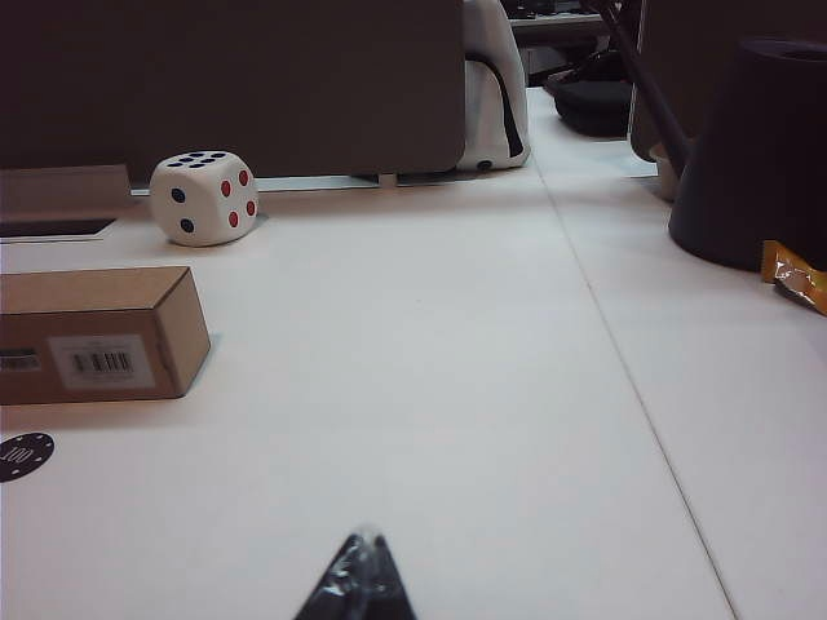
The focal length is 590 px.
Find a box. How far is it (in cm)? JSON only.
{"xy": [110, 335], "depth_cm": 36.5}
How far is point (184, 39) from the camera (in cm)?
67.0
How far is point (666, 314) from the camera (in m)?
0.448
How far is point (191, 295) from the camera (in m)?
0.409
